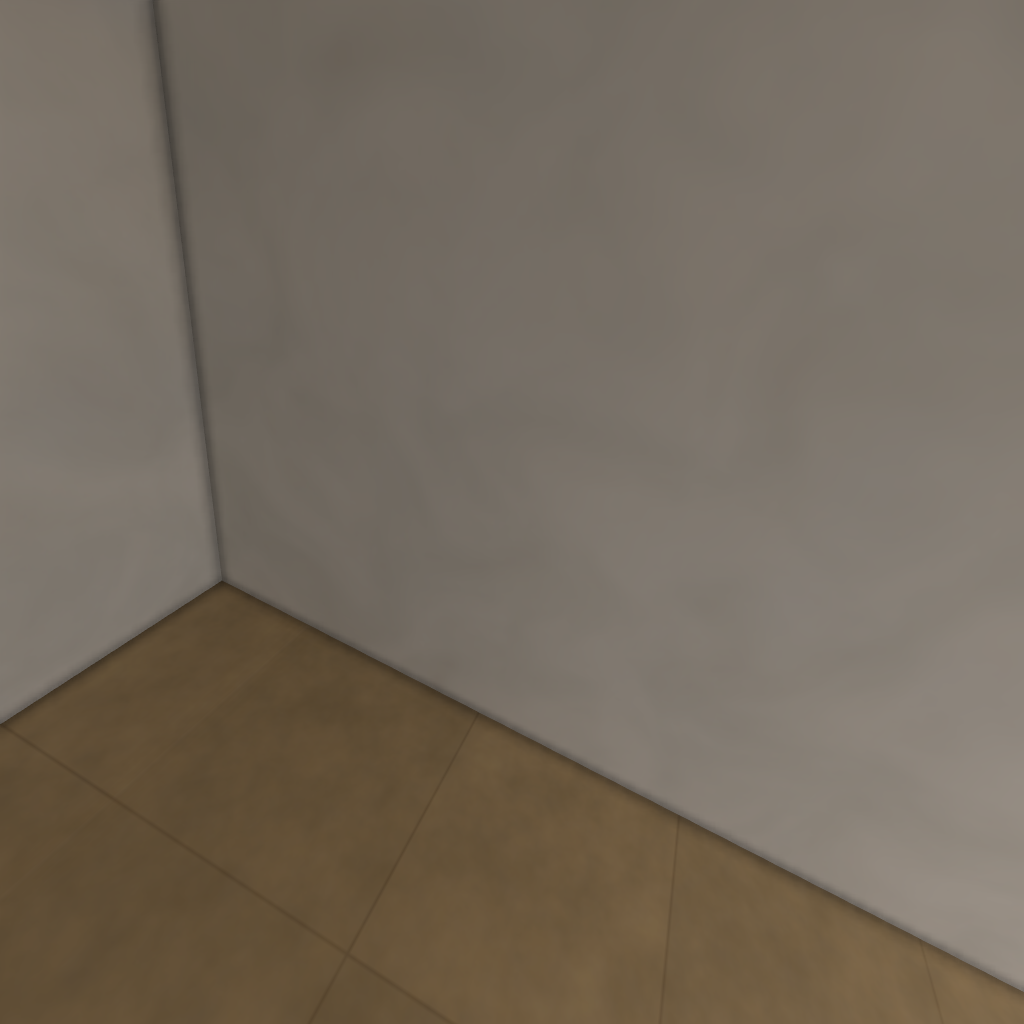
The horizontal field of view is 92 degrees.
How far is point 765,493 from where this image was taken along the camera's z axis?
2.864ft

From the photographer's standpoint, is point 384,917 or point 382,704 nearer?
point 384,917

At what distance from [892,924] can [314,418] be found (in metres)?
1.87

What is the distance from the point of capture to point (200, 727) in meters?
1.23

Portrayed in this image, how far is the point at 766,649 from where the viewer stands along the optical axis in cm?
100.7

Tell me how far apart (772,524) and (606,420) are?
13.89 inches

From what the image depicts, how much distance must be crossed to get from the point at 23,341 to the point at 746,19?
126.2 cm

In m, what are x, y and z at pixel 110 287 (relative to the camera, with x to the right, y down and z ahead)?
(-0.813, -0.455, 1.001)

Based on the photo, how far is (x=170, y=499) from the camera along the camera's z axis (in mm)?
1326

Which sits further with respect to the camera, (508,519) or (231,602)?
(231,602)

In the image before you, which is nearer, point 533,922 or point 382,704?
point 533,922

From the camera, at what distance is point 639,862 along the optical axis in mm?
1198

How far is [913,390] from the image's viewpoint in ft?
2.40

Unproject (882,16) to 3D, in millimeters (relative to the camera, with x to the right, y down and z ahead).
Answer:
(438, -586, 585)

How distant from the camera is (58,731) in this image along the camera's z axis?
1150mm

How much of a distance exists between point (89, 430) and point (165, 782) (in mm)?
798

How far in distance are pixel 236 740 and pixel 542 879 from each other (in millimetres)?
803

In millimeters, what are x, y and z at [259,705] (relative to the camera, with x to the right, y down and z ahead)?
(-668, 512, 1309)

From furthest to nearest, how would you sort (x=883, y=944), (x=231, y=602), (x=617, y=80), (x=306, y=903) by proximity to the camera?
(x=231, y=602) → (x=883, y=944) → (x=306, y=903) → (x=617, y=80)

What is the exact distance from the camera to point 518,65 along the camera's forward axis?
2.406 feet

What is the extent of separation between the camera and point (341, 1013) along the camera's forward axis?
87.8cm

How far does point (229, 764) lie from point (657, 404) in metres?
1.25

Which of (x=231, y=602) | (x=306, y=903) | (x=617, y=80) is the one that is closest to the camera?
(x=617, y=80)
